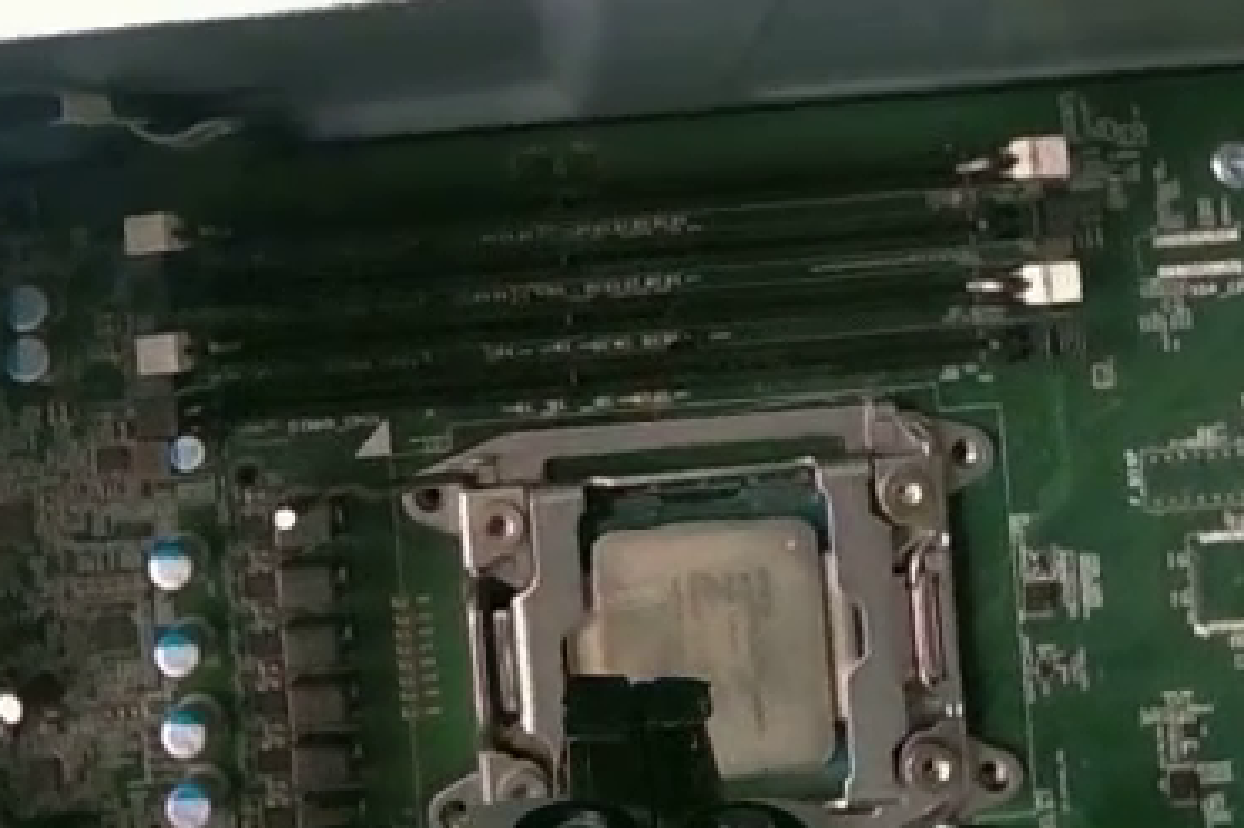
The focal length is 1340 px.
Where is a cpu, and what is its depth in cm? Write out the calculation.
Position in the image: (746, 605)
Edge pixels: (571, 654), (829, 643)
Size in pixels = √((829 − 571)² + (654 − 643)²) = 258 px
Actual size ≈ 4.4 cm
Depth = focal length × actual size ÷ size in pixels = 1340 × 4.4 ÷ 258 = 22.9 cm
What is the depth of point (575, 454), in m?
0.233
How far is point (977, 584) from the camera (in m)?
0.231
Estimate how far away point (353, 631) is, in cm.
23.4
